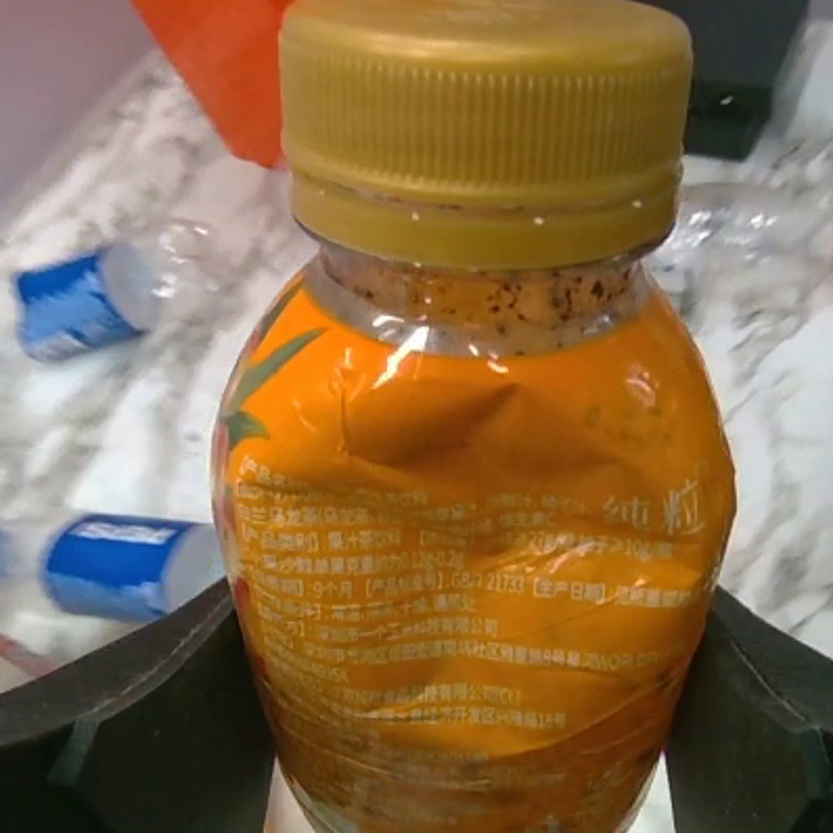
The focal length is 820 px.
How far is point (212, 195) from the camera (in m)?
0.626
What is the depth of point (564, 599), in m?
0.087
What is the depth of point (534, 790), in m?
0.098
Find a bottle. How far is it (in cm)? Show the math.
Position in the image: (130, 570)
Edge pixels: (77, 614), (85, 516)
Size in pixels = √((85 - 77)² + (614 - 516)²) = 98 px
Real size ≈ 5.0 cm
Depth = focal length × real size / size in pixels = 820 × 5.0 / 98 = 41.8 cm
